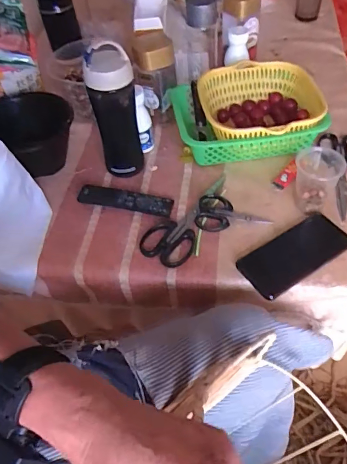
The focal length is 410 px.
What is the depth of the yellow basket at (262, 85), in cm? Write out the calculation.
Edge pixels: (200, 104), (321, 92)
Actual span parallel to the image plane: about 21.3 cm
Span in pixels = sqrt((321 - 200)^2 + (104 - 92)^2) = 122 px
Depth = focal length * actual span / span in pixels = 410 * 21.3 / 122 = 71.6 cm
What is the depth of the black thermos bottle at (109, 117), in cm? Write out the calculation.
Edge pixels: (104, 41), (121, 177)
Actual span parallel to the image plane: about 20.7 cm
Span in pixels = sqrt((121 - 104)^2 + (177 - 41)^2) = 137 px
Depth = focal length * actual span / span in pixels = 410 * 20.7 / 137 = 61.9 cm
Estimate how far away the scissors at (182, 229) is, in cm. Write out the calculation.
Edge pixels: (138, 248), (224, 185)
Actual span parallel to the image plane: about 16.3 cm
Span in pixels = sqrt((224 - 138)^2 + (248 - 185)^2) = 107 px
Depth = focal length * actual span / span in pixels = 410 * 16.3 / 107 = 62.5 cm
